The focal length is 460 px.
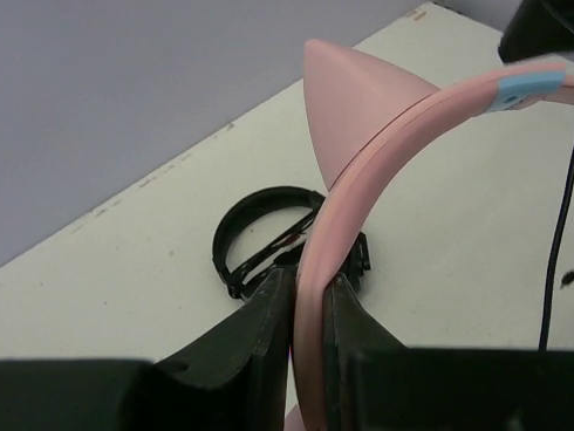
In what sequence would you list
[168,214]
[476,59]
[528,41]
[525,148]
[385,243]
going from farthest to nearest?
[476,59], [168,214], [525,148], [385,243], [528,41]

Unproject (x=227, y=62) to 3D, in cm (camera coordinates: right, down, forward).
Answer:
(-8.5, -22.3, 68.5)

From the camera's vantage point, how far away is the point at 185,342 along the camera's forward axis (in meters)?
0.518

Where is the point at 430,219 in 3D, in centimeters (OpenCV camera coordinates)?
(17.4, 0.5, 54.1)

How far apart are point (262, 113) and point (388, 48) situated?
244mm

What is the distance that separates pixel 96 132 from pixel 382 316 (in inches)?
17.48

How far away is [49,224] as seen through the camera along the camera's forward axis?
0.668m

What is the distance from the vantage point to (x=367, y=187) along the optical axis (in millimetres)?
132

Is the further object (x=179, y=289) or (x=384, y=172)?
(x=179, y=289)

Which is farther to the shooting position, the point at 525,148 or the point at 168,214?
the point at 168,214

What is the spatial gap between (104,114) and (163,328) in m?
0.295

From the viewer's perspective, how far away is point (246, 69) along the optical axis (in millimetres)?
708

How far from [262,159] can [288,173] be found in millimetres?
52

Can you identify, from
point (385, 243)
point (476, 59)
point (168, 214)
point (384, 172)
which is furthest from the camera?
point (476, 59)

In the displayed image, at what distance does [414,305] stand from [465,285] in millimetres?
61

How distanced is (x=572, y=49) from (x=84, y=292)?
0.577 m

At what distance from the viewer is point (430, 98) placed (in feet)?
0.453

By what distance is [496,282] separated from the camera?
0.471 metres

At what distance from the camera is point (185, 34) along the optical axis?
62.7 centimetres

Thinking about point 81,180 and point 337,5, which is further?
point 337,5

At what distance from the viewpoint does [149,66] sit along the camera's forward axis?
2.044ft

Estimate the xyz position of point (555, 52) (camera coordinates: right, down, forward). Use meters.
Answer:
(0.140, -0.086, 0.229)

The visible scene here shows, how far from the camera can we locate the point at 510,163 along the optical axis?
22.20 inches
